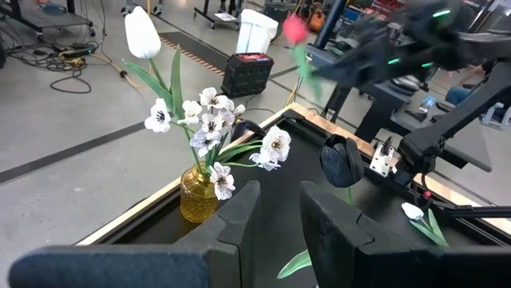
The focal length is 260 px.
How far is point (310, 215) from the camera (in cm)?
9.0
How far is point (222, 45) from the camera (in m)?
3.72
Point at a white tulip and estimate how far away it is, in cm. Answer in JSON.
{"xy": [144, 43], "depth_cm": 26.5}
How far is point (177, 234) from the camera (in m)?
0.42
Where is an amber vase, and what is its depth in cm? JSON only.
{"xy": [200, 201], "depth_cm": 41.9}
